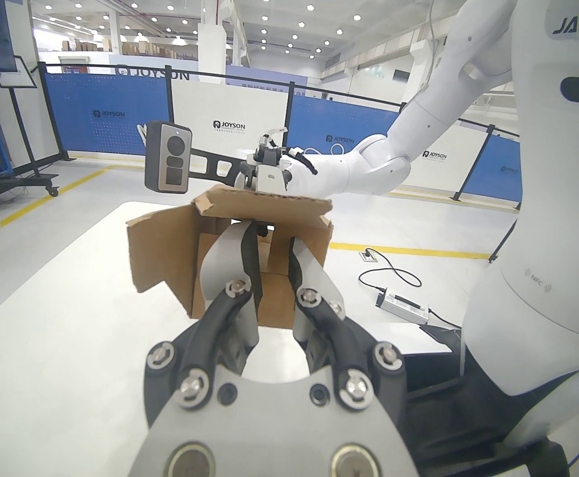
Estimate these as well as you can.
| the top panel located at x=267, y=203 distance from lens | 103 mm |
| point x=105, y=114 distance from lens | 2510 mm |
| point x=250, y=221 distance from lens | 122 mm |
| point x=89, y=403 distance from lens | 239 mm |
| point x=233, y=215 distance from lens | 117 mm |
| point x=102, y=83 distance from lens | 2339 mm |
